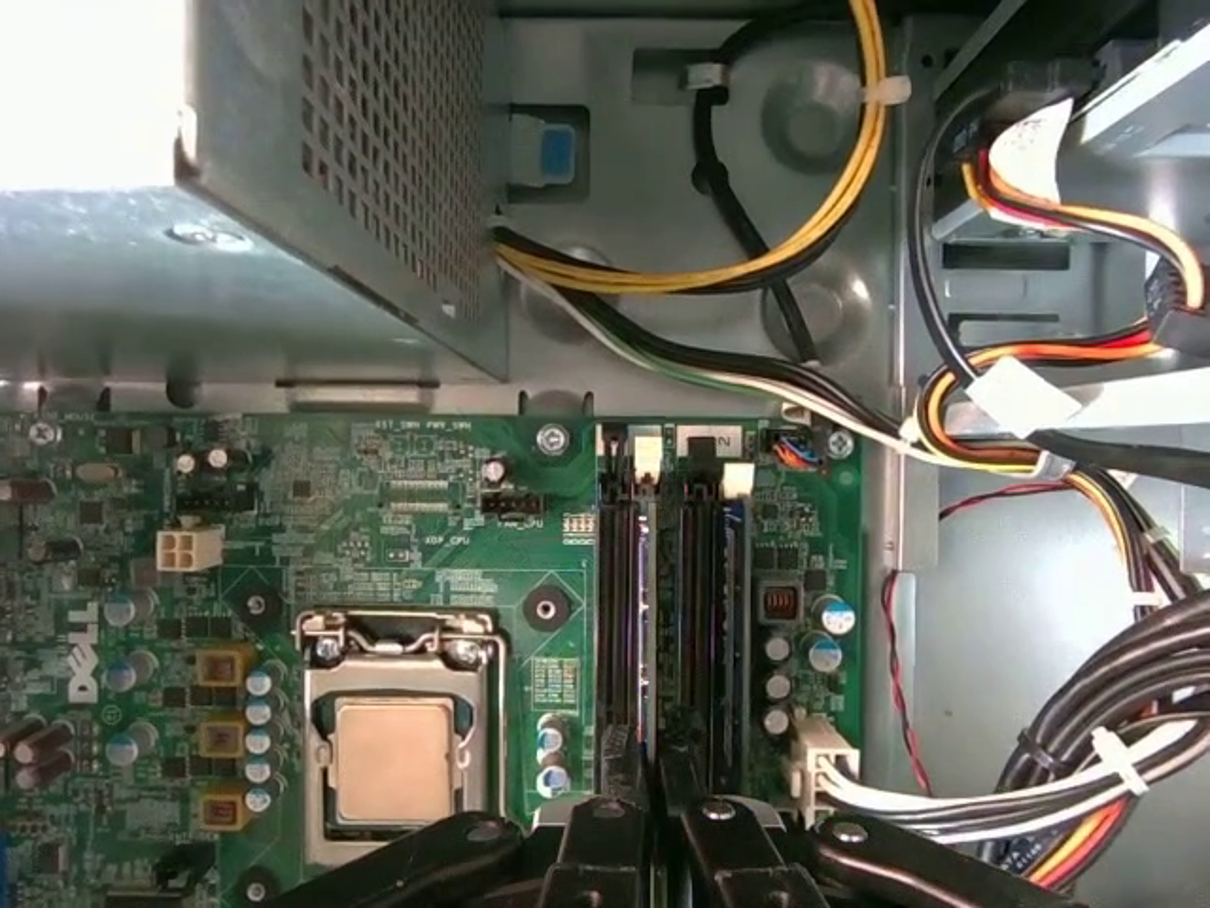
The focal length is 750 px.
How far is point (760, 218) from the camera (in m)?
0.200
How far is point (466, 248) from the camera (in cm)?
14.5
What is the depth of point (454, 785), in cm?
18.8
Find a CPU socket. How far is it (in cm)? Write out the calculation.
Pixel: (405, 736)
Opposite edges: (304, 738), (506, 729)
Size in pixels = √((506 - 304)² + (738 - 729)²) = 202 px
Real size ≈ 5.1 cm
Distance from the camera = focal length × real size / size in pixels = 750 × 5.1 / 202 = 18.9 cm
